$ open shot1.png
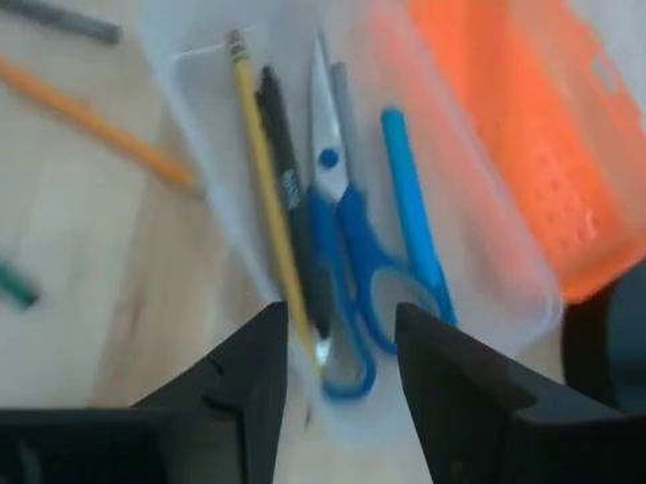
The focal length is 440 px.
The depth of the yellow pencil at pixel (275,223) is 8.0 inches.
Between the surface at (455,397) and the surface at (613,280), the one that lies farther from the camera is the surface at (613,280).
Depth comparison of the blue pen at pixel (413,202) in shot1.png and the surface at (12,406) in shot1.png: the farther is the blue pen at pixel (413,202) in shot1.png.
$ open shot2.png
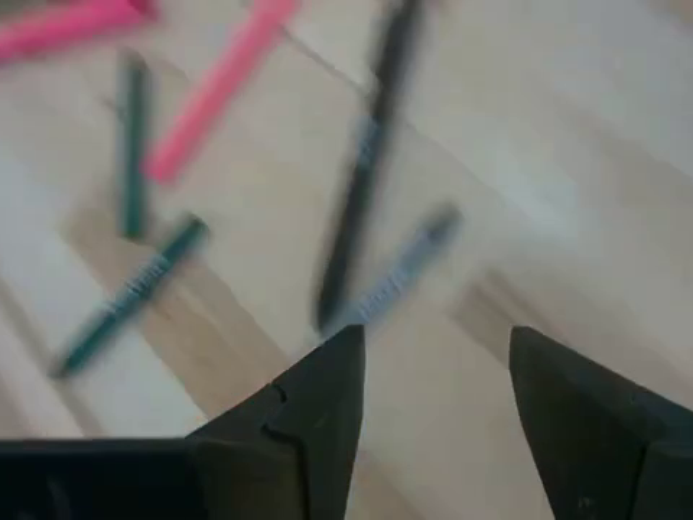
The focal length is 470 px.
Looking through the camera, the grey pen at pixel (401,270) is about 6.5 inches away.
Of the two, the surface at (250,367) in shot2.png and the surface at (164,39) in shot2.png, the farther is the surface at (164,39) in shot2.png.
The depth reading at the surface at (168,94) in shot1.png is 8.5 inches.
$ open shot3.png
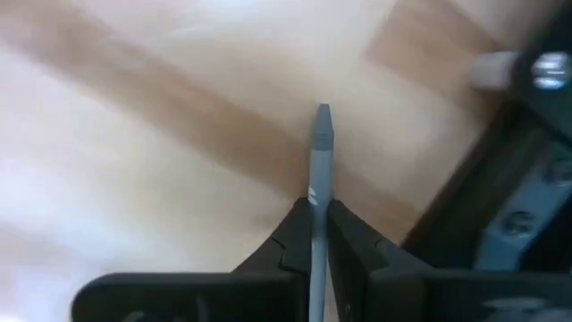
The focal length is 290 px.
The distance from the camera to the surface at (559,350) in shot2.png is 3.5 inches.
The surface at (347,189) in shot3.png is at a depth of 4.1 inches.
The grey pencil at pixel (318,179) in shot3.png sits 4.0 inches from the camera.
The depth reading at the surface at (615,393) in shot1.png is 9.2 inches.
